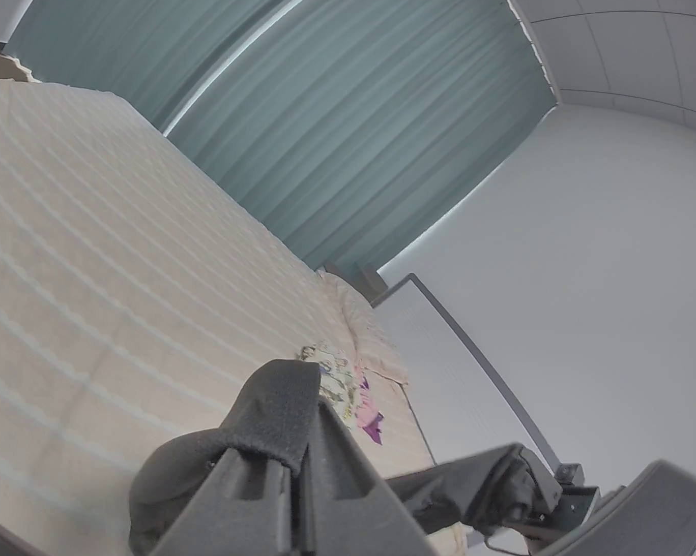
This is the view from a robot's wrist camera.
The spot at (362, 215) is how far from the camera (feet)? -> 6.2
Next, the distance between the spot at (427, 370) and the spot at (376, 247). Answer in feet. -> 3.4
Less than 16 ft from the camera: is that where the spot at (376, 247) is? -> yes
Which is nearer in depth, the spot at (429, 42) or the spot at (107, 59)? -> spot at (107, 59)
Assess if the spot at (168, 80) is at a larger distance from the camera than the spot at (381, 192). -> no
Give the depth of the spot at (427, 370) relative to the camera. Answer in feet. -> 4.4
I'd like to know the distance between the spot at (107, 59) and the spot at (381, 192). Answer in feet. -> 6.7
